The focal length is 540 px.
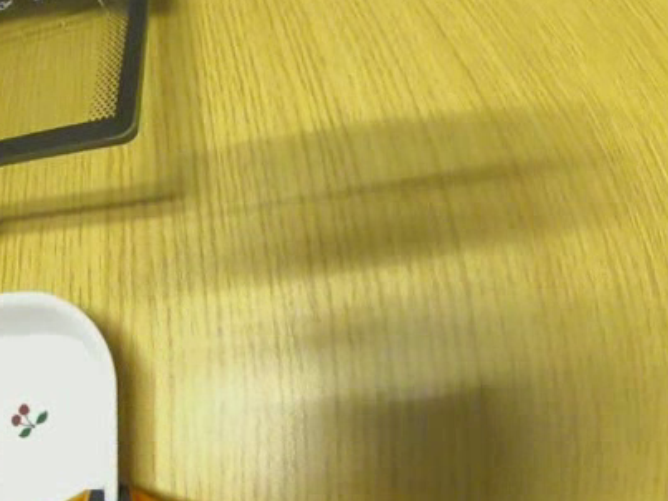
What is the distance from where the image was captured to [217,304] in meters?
0.158

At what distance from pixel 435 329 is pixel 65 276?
0.118m

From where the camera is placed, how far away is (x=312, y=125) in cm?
17.6

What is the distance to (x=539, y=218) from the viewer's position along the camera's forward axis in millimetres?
163

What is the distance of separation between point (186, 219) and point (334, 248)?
0.047m

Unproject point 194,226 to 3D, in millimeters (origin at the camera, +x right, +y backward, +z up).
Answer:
(-43, -165, 9)

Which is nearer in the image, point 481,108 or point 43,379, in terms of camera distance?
point 43,379

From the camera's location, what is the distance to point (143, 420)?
14.7 cm

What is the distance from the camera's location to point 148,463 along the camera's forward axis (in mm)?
143

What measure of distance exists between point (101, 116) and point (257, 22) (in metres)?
0.091

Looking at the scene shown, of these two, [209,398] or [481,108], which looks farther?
[481,108]

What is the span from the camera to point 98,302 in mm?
158

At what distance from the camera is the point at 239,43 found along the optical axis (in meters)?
0.189

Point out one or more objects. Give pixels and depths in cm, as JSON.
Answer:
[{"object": "white plate", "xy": [60, 352], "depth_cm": 15.0}, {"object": "counter", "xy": [458, 170], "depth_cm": 16.9}]

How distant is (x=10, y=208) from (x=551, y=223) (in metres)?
0.184

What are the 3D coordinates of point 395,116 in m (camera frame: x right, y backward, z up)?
(0.023, -0.176, 0.049)

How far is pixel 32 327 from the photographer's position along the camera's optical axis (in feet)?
0.490
